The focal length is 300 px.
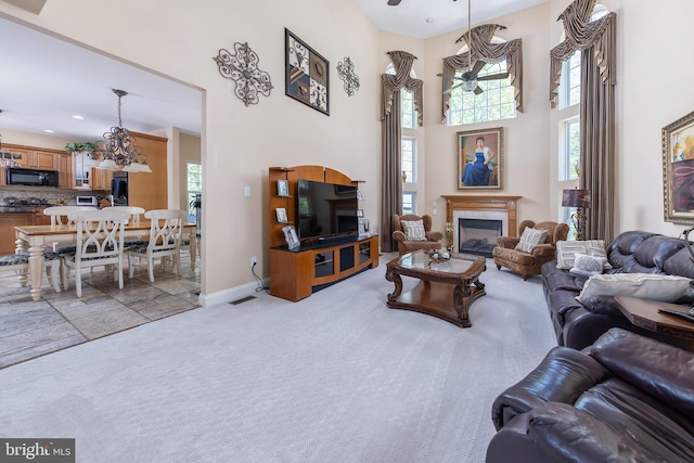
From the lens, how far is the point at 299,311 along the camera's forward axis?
3127 millimetres

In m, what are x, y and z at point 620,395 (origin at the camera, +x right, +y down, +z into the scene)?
(1.02, 0.61, 1.10)

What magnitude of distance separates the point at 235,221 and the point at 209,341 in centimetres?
150

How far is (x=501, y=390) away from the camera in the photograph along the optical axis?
178 centimetres

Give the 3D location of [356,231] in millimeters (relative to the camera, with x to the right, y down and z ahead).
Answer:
(160, 0, 5137)

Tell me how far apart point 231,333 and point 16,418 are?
126 centimetres

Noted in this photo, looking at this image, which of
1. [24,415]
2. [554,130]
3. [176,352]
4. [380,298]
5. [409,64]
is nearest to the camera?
[24,415]

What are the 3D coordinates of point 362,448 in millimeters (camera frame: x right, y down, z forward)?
(73, 1000, 1366)

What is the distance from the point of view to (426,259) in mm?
3717

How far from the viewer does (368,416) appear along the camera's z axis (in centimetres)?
157

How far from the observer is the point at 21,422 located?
1502 mm

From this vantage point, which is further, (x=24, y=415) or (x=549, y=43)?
(x=549, y=43)

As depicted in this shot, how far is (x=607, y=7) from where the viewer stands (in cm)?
441

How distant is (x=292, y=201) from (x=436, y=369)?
282 cm

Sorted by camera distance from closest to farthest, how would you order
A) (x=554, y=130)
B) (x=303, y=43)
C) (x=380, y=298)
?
(x=380, y=298) < (x=303, y=43) < (x=554, y=130)

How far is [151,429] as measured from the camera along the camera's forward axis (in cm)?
147

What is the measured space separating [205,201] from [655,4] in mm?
5347

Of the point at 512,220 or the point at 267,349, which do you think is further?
the point at 512,220

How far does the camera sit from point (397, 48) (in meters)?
6.75

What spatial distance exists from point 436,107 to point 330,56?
9.54ft

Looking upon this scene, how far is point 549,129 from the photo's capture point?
5648 millimetres

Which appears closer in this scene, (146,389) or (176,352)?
(146,389)

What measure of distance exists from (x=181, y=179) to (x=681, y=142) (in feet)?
26.1
